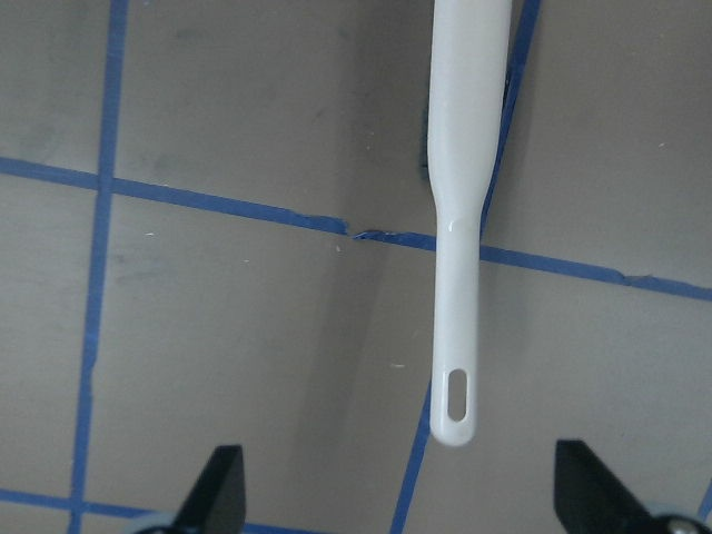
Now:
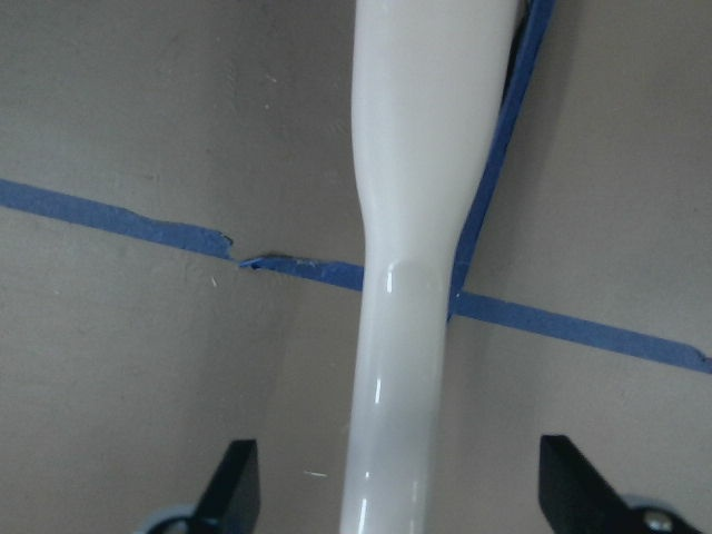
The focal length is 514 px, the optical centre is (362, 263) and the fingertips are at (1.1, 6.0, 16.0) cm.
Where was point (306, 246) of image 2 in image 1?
[390, 224]
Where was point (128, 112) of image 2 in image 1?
[293, 156]
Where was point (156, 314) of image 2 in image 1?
[305, 269]
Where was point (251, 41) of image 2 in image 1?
[360, 113]
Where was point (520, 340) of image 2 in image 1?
[515, 272]
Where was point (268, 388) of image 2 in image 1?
[369, 312]
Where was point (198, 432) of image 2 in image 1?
[327, 343]
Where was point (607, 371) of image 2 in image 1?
[568, 288]
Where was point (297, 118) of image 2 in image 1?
[385, 153]
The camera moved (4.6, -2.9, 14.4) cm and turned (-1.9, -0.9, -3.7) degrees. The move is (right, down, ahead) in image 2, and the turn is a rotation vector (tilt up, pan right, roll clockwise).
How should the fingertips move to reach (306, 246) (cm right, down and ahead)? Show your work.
Match in image 1: (390, 224)
Lens distortion: small
Corrected for the turn = (390, 224) rotated by (1.9, 0.9, 3.7) degrees = (401, 209)
Shift in x = 401 - 306 = 95 px
Pixels from centre = 401 - 362 = 39 px
Depth = (focal length * move right - pixels from centre * move ahead) / shift = (514 * 4.6 - 39 * 14.4) / 95 = (2364.4 - 561.6) / 95 = 1802.8 / 95 = 19.0 cm
Right of the camera = (x - centre x) * depth / focal length = (306 - 362) * 19.0 / 514 = -2.1 cm
Down from the camera = (y - centre y) * depth / focal length = (246 - 263) * 19.0 / 514 = -0.6 cm
Offset = (right, down, depth) - fingertips = (-2.1, -0.6, 19.0) - (1.1, 6.0, 16.0) = (-3.2, -6.6, 3.0) cm
Would closing now pinch that exact spot? no
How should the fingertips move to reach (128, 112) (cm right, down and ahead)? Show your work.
Match in image 1: (293, 156)
Lens distortion: small
Corrected for the turn = (293, 156) rotated by (1.9, 0.9, 3.7) degrees = (308, 134)
Shift in x = 308 - 128 = 180 px
Pixels from centre = 308 - 362 = -54 px
Depth = (focal length * move right - pixels from centre * move ahead) / shift = (514 * 4.6 - (-54) * 14.4) / 180 = (2364.4 - (-777.6)) / 180 = 3142 / 180 = 17.5 cm
Right of the camera = (x - centre x) * depth / focal length = (128 - 362) * 17.5 / 514 = -8.0 cm
Down from the camera = (y - centre y) * depth / focal length = (112 - 263) * 17.5 / 514 = -5.1 cm
Offset = (right, down, depth) - fingertips = (-8.0, -5.1, 17.5) - (1.1, 6.0, 16.0) = (-9.1, -11.1, 1.5) cm
Would closing now pinch that exact spot? no
